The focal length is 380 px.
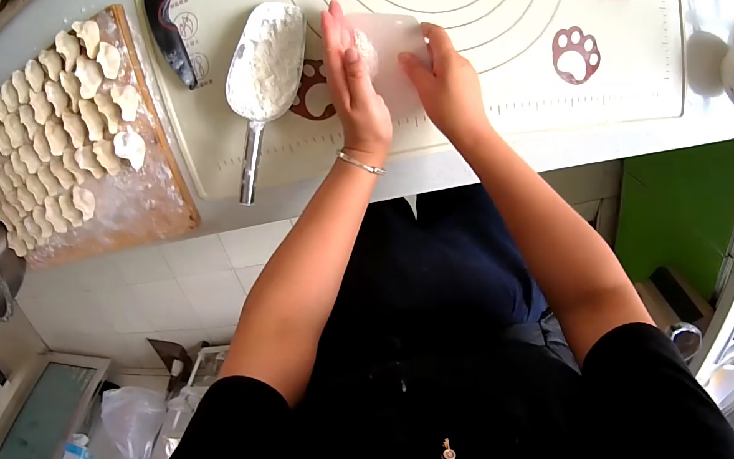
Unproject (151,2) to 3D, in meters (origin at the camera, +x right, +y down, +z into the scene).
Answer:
(-0.250, -0.262, 0.333)

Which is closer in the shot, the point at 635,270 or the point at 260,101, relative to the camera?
the point at 260,101

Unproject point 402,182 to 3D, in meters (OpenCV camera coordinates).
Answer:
(0.044, -0.057, 0.471)

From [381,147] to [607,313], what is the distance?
257mm

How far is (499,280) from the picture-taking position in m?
0.404

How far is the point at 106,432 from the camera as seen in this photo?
1.152 metres

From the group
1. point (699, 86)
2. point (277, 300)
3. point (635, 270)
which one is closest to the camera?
point (277, 300)

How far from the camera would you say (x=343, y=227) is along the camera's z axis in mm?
369

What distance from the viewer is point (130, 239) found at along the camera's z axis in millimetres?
486

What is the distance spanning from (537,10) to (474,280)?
0.318 m

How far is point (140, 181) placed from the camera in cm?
43.6

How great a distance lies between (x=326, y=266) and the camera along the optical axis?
0.361 meters

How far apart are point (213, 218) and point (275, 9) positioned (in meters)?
0.283

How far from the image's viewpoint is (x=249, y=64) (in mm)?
376

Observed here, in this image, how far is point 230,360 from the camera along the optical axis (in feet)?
0.979

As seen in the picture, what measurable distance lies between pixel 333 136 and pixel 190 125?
0.180m

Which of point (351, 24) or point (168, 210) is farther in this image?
point (168, 210)

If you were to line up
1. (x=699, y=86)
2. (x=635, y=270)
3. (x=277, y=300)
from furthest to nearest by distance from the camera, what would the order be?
(x=635, y=270), (x=699, y=86), (x=277, y=300)

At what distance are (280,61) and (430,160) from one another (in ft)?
0.693

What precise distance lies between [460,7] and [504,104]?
0.408 ft

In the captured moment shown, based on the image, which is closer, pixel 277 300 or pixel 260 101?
pixel 277 300

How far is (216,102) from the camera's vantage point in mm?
411

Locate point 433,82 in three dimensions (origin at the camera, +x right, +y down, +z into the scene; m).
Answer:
(0.063, -0.139, 0.343)
